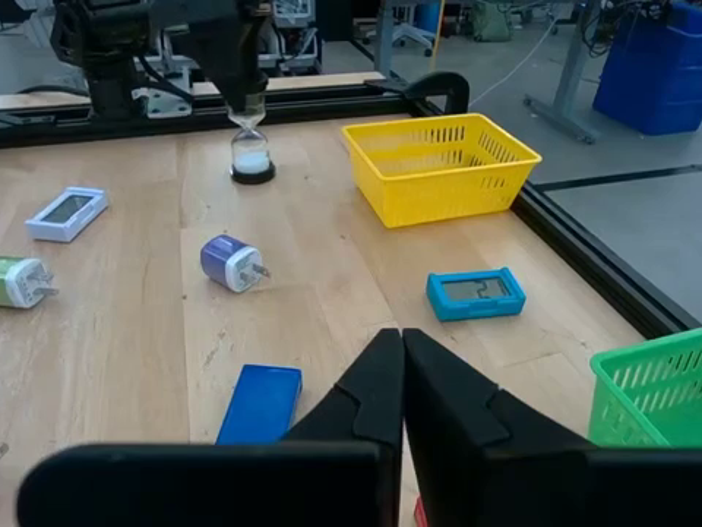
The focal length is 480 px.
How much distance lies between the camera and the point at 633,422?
0.680 ft

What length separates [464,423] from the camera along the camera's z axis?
6.3 cm

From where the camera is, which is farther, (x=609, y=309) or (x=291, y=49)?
(x=291, y=49)

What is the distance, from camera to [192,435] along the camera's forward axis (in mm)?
257

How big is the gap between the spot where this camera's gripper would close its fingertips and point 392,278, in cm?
25.8

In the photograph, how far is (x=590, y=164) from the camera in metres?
2.321

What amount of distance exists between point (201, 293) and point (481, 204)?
253mm

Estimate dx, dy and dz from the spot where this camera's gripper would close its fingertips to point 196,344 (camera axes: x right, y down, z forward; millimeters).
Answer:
(-112, 34, 200)

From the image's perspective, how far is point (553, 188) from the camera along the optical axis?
2129 millimetres

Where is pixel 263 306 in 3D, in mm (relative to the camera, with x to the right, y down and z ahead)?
(-62, 31, 337)

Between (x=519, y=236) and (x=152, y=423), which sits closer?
(x=152, y=423)

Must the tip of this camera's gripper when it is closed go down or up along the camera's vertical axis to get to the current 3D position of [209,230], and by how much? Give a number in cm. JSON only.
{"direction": "up", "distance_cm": 4.7}

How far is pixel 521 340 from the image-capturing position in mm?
318

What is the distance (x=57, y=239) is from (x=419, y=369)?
397mm

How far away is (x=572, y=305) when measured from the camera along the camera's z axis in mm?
346

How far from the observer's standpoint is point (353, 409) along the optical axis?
0.067 m

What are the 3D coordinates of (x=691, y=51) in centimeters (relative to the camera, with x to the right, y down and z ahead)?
(170.6, -106.2, 234.9)

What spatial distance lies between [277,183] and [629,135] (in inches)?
108.88

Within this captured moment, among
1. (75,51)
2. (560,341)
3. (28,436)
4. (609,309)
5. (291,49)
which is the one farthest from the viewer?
(291,49)

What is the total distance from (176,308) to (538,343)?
0.250 meters

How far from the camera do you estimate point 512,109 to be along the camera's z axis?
9.494 ft

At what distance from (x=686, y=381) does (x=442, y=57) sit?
11.845ft

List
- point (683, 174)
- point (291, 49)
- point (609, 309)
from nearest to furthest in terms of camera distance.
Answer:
point (609, 309) < point (291, 49) < point (683, 174)

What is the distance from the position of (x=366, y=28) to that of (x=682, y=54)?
81.72 inches

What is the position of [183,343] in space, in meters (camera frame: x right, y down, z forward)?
(-0.109, 0.052, 0.308)

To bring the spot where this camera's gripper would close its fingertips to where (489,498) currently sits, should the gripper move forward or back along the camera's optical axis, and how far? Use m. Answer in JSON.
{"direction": "back", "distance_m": 0.055}
